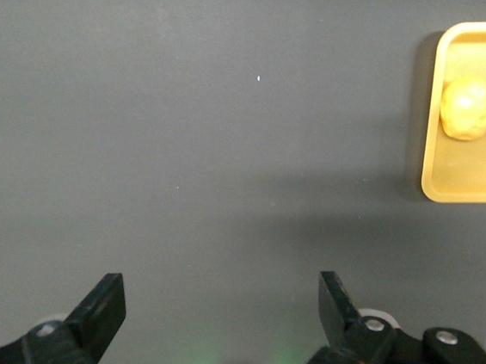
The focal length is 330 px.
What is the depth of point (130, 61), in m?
0.510
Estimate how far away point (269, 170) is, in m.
0.545
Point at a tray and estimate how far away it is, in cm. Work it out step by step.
Location: (475, 170)
Edges: (468, 22), (468, 201)
Size in pixels = 201 − 22 = 179 px
Physical size ≈ 26.7 cm
Distance = focal length × physical size / size in pixels = 330 × 26.7 / 179 = 49.2 cm
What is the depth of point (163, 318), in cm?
61.8
